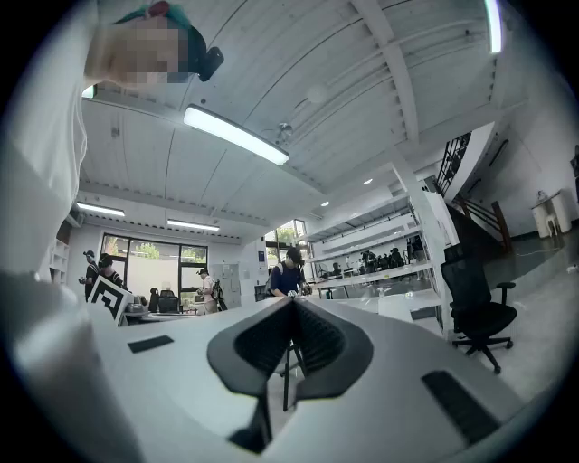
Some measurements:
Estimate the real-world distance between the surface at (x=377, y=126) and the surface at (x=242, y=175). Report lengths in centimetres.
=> ~223.6 cm
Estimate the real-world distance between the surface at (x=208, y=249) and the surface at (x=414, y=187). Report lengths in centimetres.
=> ~559.5 cm
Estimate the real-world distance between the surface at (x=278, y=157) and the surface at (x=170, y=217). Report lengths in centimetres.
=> ~326.1 cm
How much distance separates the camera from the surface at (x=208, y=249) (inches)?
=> The surface at (x=208, y=249) sits about 170.8 in away.
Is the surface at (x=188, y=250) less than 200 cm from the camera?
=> no
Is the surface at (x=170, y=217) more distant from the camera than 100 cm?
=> yes
